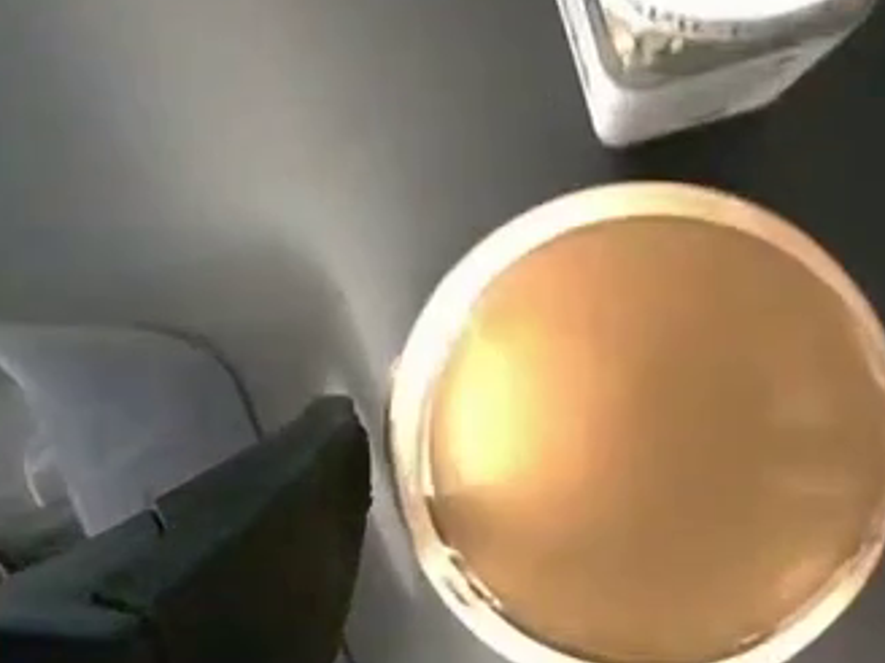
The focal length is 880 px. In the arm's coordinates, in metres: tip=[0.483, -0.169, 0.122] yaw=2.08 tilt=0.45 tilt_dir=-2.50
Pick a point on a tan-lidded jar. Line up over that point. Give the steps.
Tan-lidded jar: at (651, 429)
Going straight down, the gripper lands at: (631, 440)
Offset right in the image ≈ 0.002 m
Offset up in the image ≈ 0.001 m
Image right, in the arm's axes = (cos(yaw), sin(yaw)) = (cos(2.08), sin(2.08)) = (-0.487, 0.873)
Image up, in the arm's axes = (-sin(yaw), cos(yaw)) = (-0.873, -0.487)
Move = offset right · image right + offset up · image up = 0.002 · (-0.487, 0.873) + 0.001 · (-0.873, -0.487) = (-0.002, 0.001) m
Target = tip + move = (0.483, -0.169) + (-0.002, 0.001) = (0.481, -0.168) m
Length of the move = √((-0.002)² + 0.001²) = 0.002 m
Lined up to begin with (within 0.02 m)? 0.002 < 0.02, so yes
